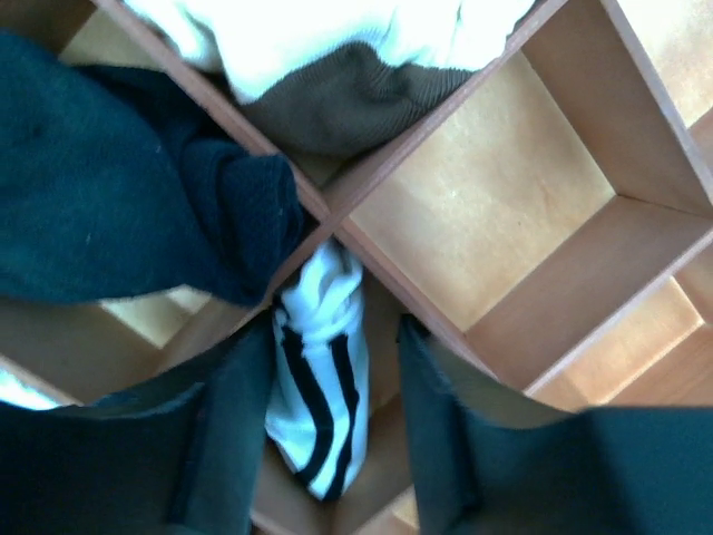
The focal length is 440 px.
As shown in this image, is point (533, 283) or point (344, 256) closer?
point (344, 256)

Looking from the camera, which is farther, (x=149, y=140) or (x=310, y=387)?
(x=310, y=387)

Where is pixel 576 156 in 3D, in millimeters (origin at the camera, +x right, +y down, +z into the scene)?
(80, -41, 157)

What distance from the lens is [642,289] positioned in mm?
132

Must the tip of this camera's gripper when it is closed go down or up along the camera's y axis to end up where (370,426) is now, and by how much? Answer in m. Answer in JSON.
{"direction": "down", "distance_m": 0.046}

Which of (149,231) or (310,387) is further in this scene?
(310,387)

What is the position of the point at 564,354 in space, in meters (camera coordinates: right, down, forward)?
(0.066, 0.027, 0.136)

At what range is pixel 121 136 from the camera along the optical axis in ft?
0.281

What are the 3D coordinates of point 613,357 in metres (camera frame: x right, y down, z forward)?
(0.115, 0.039, 0.193)

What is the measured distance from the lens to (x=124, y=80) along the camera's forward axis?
99 mm

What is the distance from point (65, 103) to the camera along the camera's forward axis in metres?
0.086

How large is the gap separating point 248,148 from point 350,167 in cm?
3.7

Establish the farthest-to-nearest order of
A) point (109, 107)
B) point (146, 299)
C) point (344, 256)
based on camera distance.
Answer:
1. point (146, 299)
2. point (344, 256)
3. point (109, 107)

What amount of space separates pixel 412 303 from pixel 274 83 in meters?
0.067

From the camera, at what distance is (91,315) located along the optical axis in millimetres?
143

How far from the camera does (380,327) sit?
6.64 inches

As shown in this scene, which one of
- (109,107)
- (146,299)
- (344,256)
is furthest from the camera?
(146,299)

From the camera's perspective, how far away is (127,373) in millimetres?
137

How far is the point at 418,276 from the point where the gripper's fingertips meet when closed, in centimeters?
3.7

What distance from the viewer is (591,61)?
0.119 meters

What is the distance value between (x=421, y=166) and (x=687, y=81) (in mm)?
101

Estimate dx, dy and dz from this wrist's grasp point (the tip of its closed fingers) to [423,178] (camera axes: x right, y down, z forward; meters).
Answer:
(0.030, -0.050, 0.003)

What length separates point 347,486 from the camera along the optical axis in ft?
0.535

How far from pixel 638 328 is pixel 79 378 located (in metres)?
0.213

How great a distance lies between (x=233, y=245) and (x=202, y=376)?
28mm

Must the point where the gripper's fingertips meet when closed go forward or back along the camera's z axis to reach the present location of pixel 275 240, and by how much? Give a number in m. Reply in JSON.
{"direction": "back", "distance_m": 0.056}

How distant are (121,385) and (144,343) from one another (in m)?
0.025
